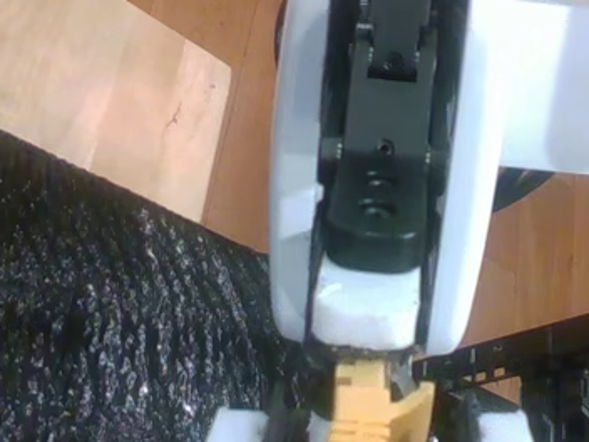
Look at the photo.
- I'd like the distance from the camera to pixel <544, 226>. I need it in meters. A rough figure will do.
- 2.30 m
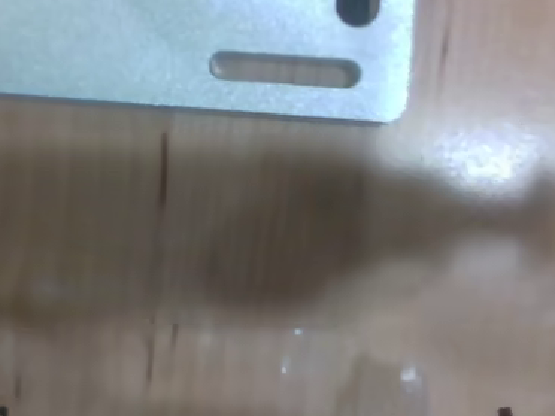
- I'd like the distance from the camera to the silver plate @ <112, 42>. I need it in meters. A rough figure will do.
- 0.20 m
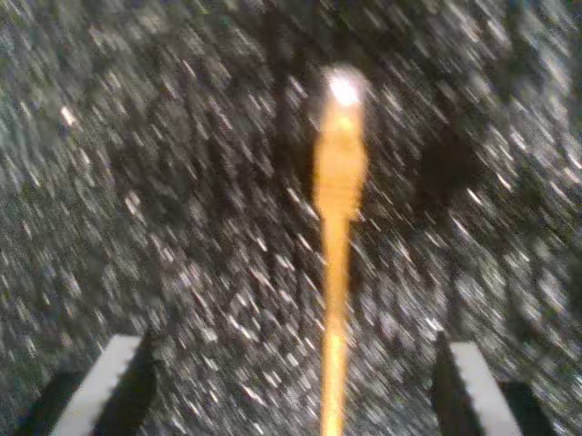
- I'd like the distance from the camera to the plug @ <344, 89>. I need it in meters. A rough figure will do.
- 0.15 m
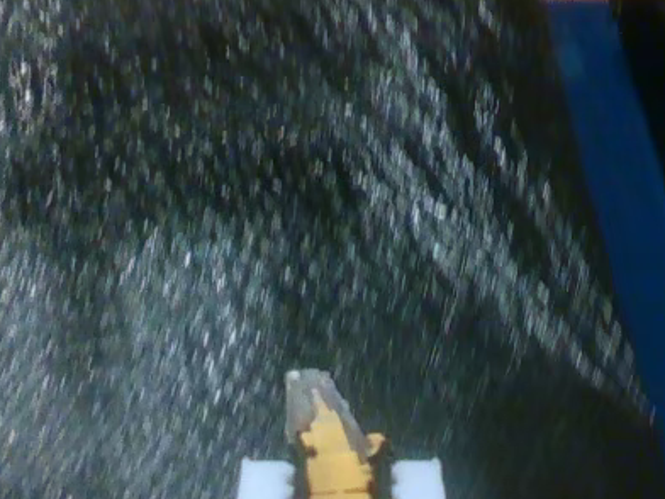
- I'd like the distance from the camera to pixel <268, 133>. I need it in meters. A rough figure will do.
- 0.49 m
